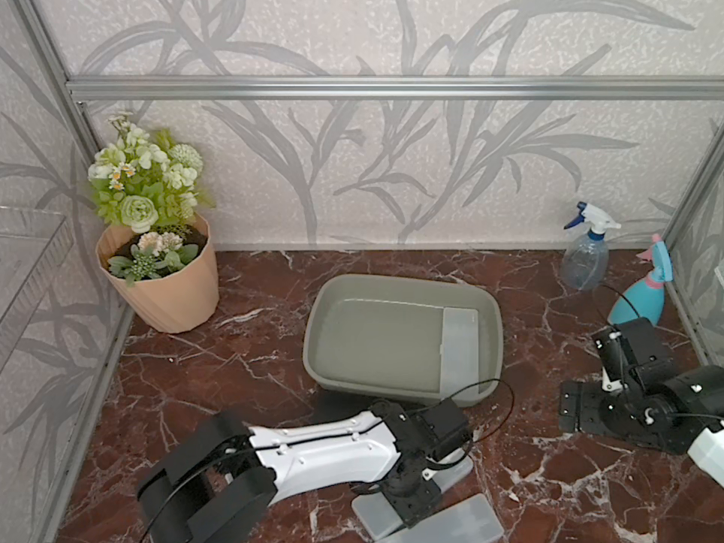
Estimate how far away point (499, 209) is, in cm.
120.8
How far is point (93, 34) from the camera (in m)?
0.908
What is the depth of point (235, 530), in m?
0.465
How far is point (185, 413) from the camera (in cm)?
98.7
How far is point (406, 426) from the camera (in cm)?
64.4
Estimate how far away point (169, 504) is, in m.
0.478
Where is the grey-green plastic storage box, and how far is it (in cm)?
(378, 336), 111.4 cm
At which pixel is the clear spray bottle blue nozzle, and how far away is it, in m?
(585, 262), 1.167 m
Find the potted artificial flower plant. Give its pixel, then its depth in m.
(161, 255), 0.958 m
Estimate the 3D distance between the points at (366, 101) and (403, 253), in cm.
35.1
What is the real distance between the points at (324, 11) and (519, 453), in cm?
79.3
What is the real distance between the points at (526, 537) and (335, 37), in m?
0.856
